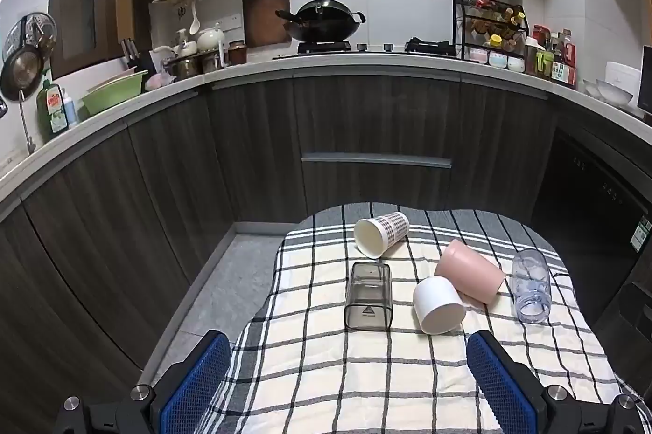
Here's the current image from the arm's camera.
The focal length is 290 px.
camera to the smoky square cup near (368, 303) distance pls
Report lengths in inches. Roughly 17.5 inches.
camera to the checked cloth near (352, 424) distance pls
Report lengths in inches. Roughly 11.7 inches.
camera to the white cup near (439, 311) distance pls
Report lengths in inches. Roughly 14.4 inches.
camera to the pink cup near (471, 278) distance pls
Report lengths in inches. Roughly 16.4 inches.
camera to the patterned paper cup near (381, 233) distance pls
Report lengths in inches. Roughly 19.4 inches.
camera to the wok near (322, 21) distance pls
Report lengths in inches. Roughly 33.9 inches.
